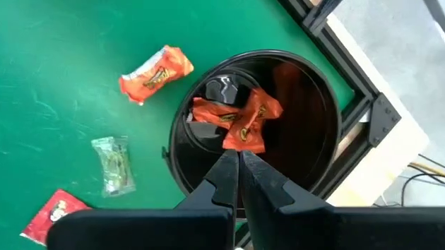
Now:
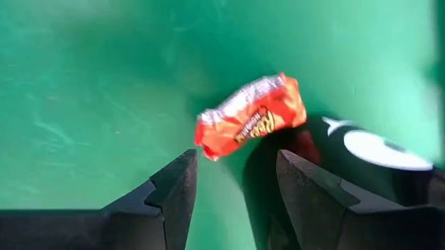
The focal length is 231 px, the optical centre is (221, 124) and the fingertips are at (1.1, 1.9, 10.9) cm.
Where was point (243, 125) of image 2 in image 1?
[150, 79]
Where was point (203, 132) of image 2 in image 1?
[126, 85]
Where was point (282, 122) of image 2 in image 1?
[175, 73]
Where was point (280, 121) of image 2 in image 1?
[173, 72]
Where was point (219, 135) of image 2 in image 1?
[136, 87]
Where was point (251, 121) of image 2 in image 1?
[156, 75]
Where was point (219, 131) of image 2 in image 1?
[136, 84]
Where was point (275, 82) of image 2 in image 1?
[164, 51]
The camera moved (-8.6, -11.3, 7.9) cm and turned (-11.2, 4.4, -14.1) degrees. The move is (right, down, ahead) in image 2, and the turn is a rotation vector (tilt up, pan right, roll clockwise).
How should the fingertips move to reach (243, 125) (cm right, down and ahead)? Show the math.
Same point in image 1: (150, 79)
Lens distortion: small
With the camera's turn undone = (150, 79) rotated by (11.2, -4.4, 14.1) degrees = (145, 8)
Shift in y = 8 - 125 = -117 px
Pixels from centre = 8 - 124 = -116 px
Depth = (focal length * move down - pixels from centre * move ahead) / shift = (231 * (-11.3) - (-116) * 7.9) / (-117) = (-2610.3 - (-916.4)) / (-117) = -1693.9 / (-117) = 14.5 cm
Right of the camera = (x - centre x) * depth / focal length = (243 - 221) * 14.5 / 231 = 1.4 cm
Down from the camera = (y - centre y) * depth / focal length = (125 - 124) * 14.5 / 231 = 0.1 cm
Offset = (right, down, depth) - fingertips = (1.4, 0.1, 14.5) - (1.1, 1.9, 10.9) = (0.3, -1.8, 3.6) cm
Is that point where the fingertips would close? no
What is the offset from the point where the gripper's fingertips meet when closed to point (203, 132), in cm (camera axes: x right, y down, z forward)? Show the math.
Same point in image 1: (126, 85)
Lens distortion: small
With the camera's turn undone = (126, 85) rotated by (11.2, -4.4, 14.1) degrees = (117, 7)
Shift in y = 7 - 132 = -125 px
Pixels from centre = 7 - 124 = -117 px
Depth = (focal length * move down - pixels from centre * move ahead) / shift = (231 * (-11.3) - (-117) * 7.9) / (-125) = (-2610.3 - (-924.3)) / (-125) = -1686 / (-125) = 13.5 cm
Right of the camera = (x - centre x) * depth / focal length = (203 - 221) * 13.5 / 231 = -1.1 cm
Down from the camera = (y - centre y) * depth / focal length = (132 - 124) * 13.5 / 231 = 0.5 cm
Offset = (right, down, depth) - fingertips = (-1.1, 0.5, 13.5) - (1.1, 1.9, 10.9) = (-2.2, -1.4, 2.6) cm
Is that point where the fingertips would close? no
